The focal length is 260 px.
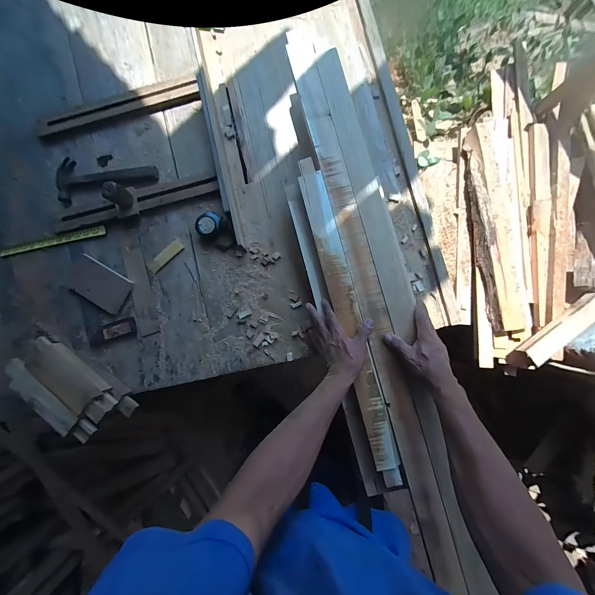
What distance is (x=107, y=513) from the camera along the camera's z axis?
1.366 metres

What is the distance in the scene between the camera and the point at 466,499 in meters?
0.358

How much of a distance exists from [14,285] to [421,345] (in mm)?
1026

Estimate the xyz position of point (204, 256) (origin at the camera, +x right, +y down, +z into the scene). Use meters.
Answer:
(-0.237, -0.105, 0.663)

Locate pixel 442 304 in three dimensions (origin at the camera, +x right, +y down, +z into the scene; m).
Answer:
(0.348, 0.017, 0.626)

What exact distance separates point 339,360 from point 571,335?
0.733 m

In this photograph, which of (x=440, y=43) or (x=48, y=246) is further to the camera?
(x=440, y=43)

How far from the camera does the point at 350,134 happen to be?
1.825 feet

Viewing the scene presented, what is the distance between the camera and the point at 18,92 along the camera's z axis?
0.738 metres

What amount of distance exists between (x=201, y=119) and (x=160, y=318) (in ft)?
1.770

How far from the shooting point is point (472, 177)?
2.757 feet

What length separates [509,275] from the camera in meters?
0.762

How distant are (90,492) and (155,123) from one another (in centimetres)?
174.3

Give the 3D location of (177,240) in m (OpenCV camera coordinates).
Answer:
(-0.309, -0.148, 0.672)

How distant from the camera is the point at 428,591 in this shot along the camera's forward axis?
278 millimetres

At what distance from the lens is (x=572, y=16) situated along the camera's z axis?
1337 mm

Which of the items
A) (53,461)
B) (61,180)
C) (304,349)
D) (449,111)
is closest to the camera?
(304,349)

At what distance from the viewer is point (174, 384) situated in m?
0.656

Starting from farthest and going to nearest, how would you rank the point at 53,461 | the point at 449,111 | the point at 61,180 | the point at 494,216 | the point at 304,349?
the point at 53,461 > the point at 449,111 > the point at 494,216 > the point at 61,180 > the point at 304,349

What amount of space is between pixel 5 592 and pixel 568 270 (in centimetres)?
275.6

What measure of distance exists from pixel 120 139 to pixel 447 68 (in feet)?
4.141

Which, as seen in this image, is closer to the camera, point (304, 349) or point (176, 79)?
point (304, 349)

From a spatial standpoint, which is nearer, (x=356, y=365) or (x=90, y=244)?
(x=356, y=365)
